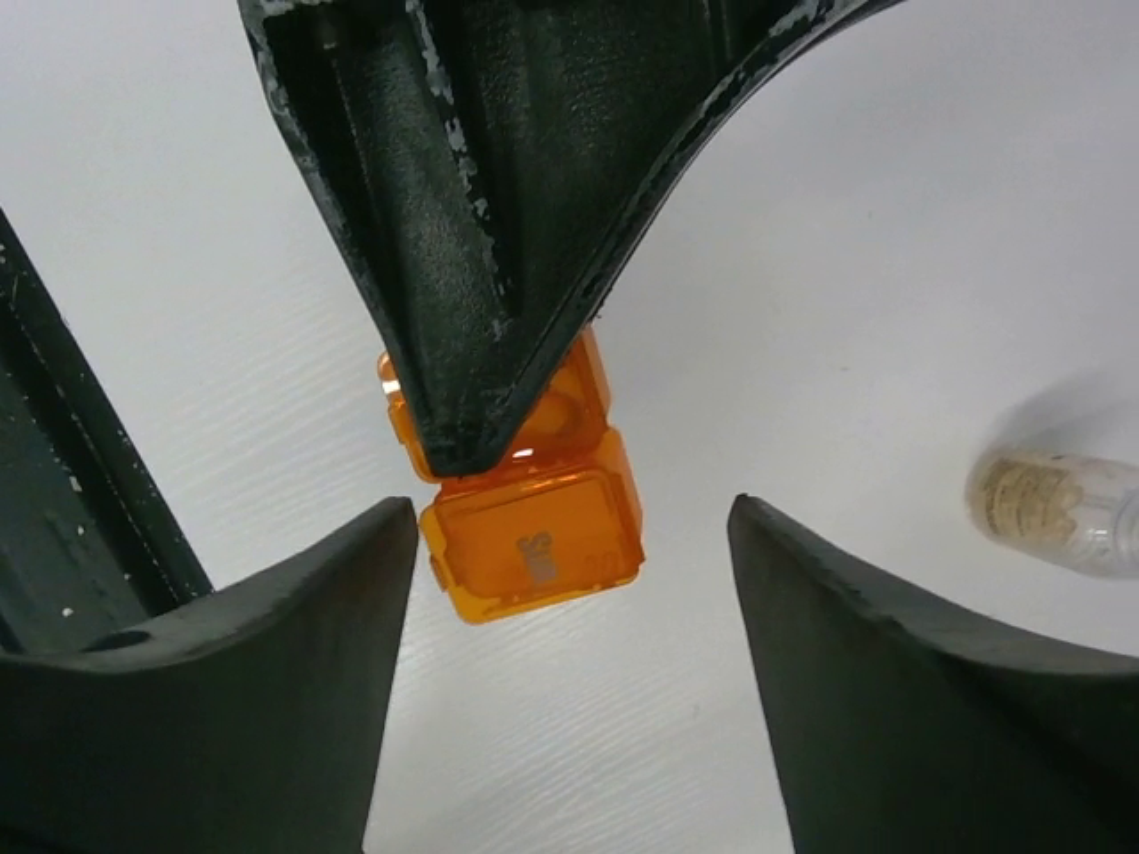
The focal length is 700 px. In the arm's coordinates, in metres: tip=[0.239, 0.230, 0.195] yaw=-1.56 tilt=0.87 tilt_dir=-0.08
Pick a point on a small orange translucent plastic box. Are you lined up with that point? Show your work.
Small orange translucent plastic box: at (527, 534)
Spot straight below the gripper: (572, 510)
Gap right in the image ≈ -0.010 m
Gap up in the image ≈ -0.002 m
Image right, in the arm's axes = (cos(yaw), sin(yaw)) = (cos(-1.56), sin(-1.56)) = (0.011, -1.000)
Image up, in the arm's axes = (-sin(yaw), cos(yaw)) = (1.000, 0.011)
Move = gap right * image right + gap up * image up = -0.010 * (0.011, -1.000) + (-0.002) * (1.000, 0.011) = (-0.002, 0.010) m
New position = tip + move = (0.239, 0.230) + (-0.002, 0.010) = (0.237, 0.240) m
Distance to move = sqrt((-0.002)^2 + 0.010^2) = 0.010 m
Lined up (within 0.02 m)? 0.010 < 0.02, so yes
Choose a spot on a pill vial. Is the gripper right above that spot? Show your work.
Pill vial: at (1061, 507)
Spot straight below the gripper: (572, 510)
Gap right in the image ≈ 0.223 m
Gap up in the image ≈ -0.021 m
Image right, in the arm's axes = (cos(yaw), sin(yaw)) = (cos(-1.56), sin(-1.56)) = (0.011, -1.000)
Image up, in the arm's axes = (-sin(yaw), cos(yaw)) = (1.000, 0.011)
Move = gap right * image right + gap up * image up = 0.223 * (0.011, -1.000) + (-0.021) * (1.000, 0.011) = (-0.019, -0.223) m
New position = tip + move = (0.239, 0.230) + (-0.019, -0.223) = (0.220, 0.007) m
Distance to move = sqrt((-0.019)^2 + (-0.223)^2) = 0.224 m
Lined up (within 0.02 m)? 0.224 >= 0.02, so no
